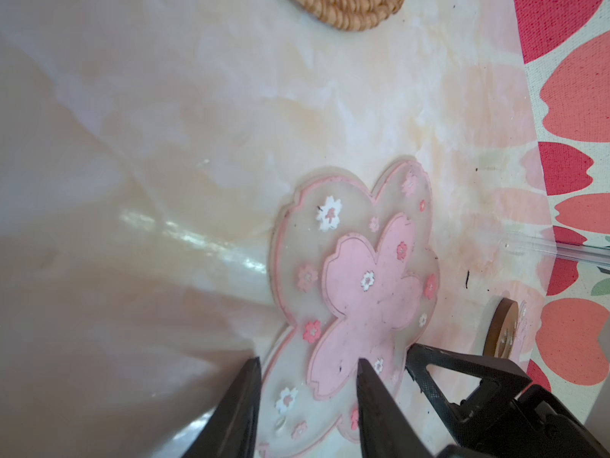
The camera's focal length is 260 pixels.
[INFO] the spot at (415, 416) z distance from camera: 20.7 cm
[INFO] nearest to cam (the spot at (568, 204)|the spot at (308, 173)): the spot at (308, 173)
[INFO] sensor-to-spot at (180, 153) distance: 7.1 cm
[INFO] spatial distance the spot at (415, 416) to the spot at (300, 263): 19.0 cm
[INFO] nearer item, the spot at (503, 350) vs the spot at (300, 263): the spot at (300, 263)
